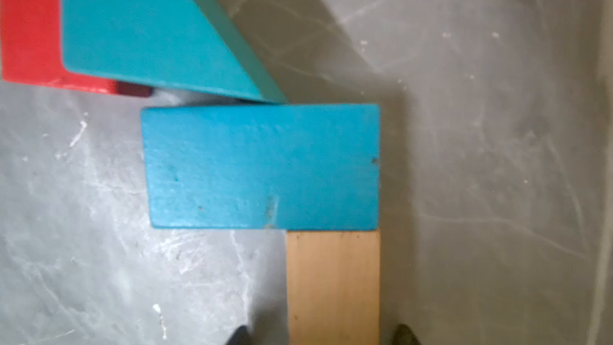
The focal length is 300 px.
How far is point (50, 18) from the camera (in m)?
0.069
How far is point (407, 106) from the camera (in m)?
0.084
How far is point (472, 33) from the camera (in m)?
0.081
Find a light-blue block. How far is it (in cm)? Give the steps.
Location: (246, 167)
Edge pixels: (146, 167), (378, 167)
Apparent size = 378 − 146 = 232 px
True size ≈ 5.6 cm
Distance = focal length × true size ÷ apparent size = 300 × 5.6 ÷ 232 = 7.2 cm
